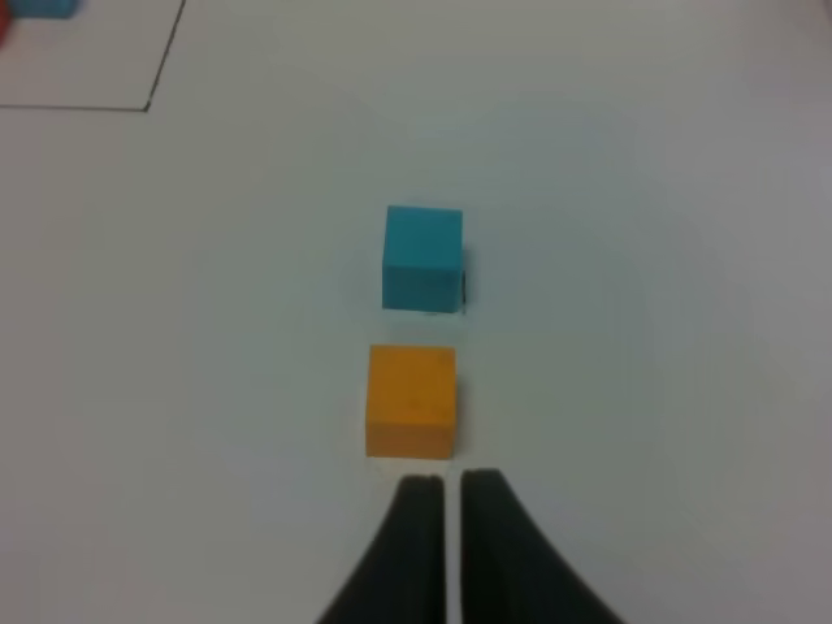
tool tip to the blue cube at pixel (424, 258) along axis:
28.5 centimeters
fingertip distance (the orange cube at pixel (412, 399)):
23.7 centimeters
